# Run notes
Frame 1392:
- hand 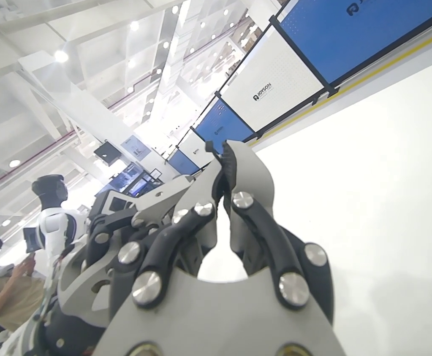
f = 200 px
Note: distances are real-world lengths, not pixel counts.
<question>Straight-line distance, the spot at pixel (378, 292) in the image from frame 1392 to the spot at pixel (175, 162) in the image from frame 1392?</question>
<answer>5.50 m</answer>
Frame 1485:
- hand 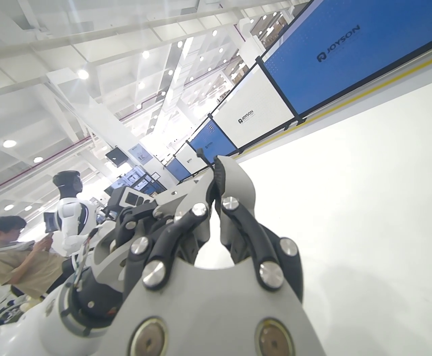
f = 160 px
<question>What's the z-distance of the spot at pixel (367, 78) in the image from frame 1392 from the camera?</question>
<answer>1.64 m</answer>
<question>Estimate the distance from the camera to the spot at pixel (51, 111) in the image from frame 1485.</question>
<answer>5.29 m</answer>
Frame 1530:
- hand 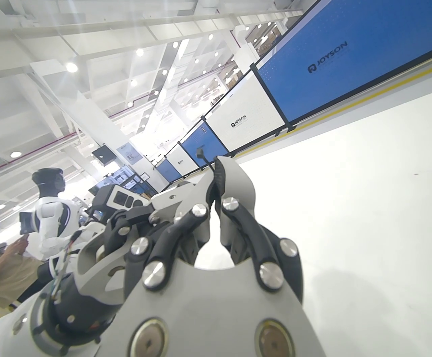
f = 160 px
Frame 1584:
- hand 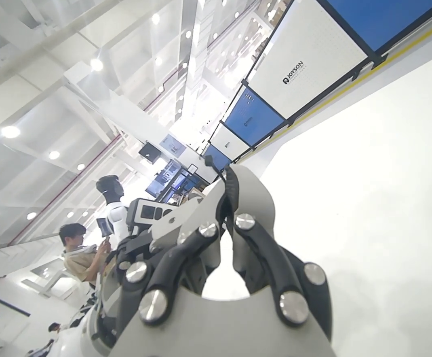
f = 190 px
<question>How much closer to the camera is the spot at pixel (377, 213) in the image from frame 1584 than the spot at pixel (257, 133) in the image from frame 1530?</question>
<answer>2.57 m</answer>
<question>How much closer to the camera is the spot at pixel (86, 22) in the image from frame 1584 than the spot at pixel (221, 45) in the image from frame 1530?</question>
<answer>2.88 m</answer>
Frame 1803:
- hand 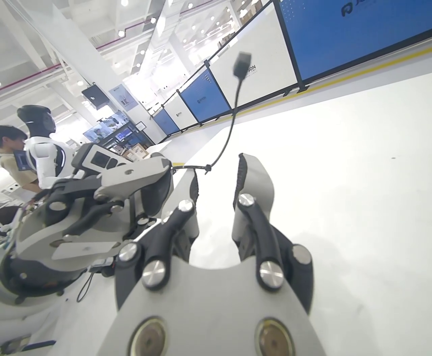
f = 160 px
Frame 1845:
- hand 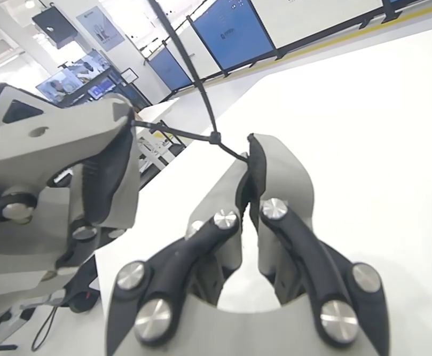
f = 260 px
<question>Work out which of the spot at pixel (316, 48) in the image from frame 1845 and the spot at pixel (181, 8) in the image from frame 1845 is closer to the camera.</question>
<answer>the spot at pixel (316, 48) in the image from frame 1845</answer>
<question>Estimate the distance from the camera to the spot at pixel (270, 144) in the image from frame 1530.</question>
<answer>2.44 m</answer>
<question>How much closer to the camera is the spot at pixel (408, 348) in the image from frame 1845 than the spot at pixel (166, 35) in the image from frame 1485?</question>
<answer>6.21 m</answer>
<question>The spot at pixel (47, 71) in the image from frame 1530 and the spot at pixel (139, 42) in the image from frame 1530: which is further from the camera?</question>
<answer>the spot at pixel (139, 42) in the image from frame 1530</answer>
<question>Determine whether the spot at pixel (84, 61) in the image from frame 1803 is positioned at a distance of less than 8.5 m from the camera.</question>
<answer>yes</answer>
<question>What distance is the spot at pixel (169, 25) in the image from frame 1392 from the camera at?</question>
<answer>6.99 m</answer>
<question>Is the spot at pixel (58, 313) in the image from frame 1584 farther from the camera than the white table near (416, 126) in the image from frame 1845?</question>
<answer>yes</answer>
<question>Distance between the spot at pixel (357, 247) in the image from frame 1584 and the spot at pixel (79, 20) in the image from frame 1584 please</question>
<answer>8.08 m</answer>
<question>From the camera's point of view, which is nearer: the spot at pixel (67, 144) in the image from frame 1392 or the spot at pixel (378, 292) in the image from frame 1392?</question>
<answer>the spot at pixel (378, 292) in the image from frame 1392</answer>
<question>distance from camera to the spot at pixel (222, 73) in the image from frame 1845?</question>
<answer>3.95 m</answer>
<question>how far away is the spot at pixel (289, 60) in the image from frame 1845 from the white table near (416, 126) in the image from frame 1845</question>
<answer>2.73 m</answer>
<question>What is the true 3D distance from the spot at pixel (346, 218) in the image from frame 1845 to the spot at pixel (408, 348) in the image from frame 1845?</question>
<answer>0.09 m</answer>
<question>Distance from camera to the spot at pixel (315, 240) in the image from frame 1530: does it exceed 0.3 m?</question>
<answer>no</answer>
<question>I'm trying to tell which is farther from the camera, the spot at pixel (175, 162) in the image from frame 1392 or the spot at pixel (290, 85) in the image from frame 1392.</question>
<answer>the spot at pixel (175, 162) in the image from frame 1392</answer>
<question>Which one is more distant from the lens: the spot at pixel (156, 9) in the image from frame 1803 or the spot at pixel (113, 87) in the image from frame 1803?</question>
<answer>the spot at pixel (156, 9) in the image from frame 1803</answer>
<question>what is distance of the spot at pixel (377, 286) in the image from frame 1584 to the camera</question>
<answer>0.15 m</answer>
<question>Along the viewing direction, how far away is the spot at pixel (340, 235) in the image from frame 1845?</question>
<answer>0.19 m</answer>
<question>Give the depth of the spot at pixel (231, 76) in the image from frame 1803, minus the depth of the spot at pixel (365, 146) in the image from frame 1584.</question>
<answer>2.37 m</answer>
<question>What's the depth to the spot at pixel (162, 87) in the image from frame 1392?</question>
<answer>7.59 m</answer>
